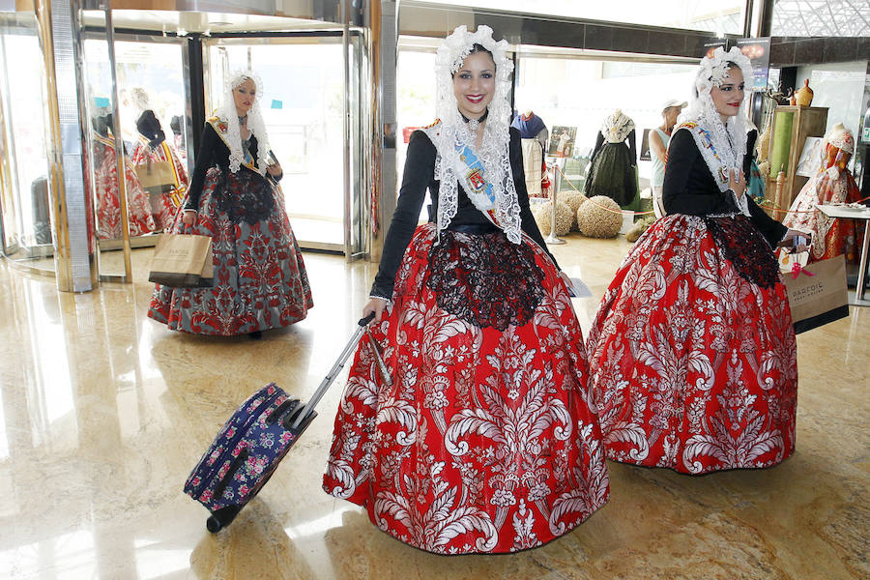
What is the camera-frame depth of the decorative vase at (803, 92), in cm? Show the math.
Edge pixels: (808, 79), (799, 106)
True size across the view ≈ 29.4 cm
Size in the image = √((808 - 799)² + (106 - 79)²) = 28 px
Focal length ≈ 730 px
Depth = focal length × true size / size in the image = 730 × 29.4 / 28 = 766.5 cm
